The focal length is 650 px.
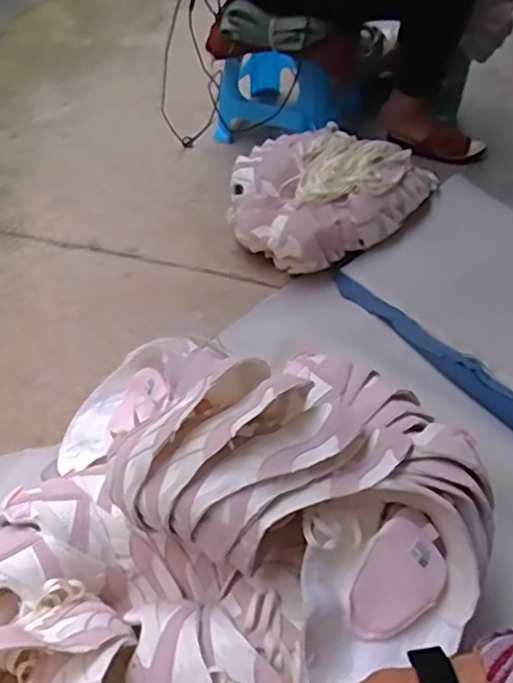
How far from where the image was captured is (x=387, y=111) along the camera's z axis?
1.647 m

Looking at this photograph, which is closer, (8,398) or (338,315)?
(8,398)

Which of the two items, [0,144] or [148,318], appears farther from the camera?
[0,144]

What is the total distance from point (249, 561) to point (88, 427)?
0.398m

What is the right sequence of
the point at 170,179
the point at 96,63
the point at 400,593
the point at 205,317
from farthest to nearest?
the point at 96,63 → the point at 170,179 → the point at 205,317 → the point at 400,593

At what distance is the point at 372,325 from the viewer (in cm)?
120.9

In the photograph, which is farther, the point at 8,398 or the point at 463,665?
the point at 8,398

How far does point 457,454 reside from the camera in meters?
0.731

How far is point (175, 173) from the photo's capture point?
163.8 centimetres

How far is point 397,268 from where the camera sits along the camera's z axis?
1.315 m

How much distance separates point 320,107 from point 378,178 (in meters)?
0.408

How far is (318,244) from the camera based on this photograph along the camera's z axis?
4.008 feet

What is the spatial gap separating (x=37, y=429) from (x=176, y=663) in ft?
1.639

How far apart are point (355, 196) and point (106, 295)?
0.526 metres

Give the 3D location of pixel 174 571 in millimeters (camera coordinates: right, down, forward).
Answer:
(-97, 273, 761)

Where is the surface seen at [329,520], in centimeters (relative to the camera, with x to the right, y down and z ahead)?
(7.6, 18.5, 66.6)

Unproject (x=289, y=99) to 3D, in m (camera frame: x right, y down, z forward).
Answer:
(0.079, -0.589, 1.575)

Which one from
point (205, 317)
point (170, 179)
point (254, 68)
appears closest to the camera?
point (205, 317)

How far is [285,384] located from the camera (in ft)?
2.173

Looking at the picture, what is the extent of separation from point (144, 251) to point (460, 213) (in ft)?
2.230

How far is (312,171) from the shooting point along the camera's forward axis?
1.300 meters

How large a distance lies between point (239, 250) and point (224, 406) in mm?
702

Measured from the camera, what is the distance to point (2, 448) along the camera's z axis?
996 millimetres
